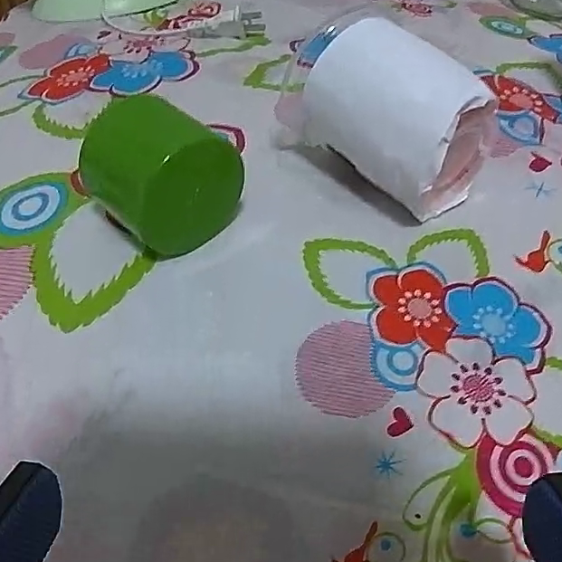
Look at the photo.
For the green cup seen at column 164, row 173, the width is 0.048 m.
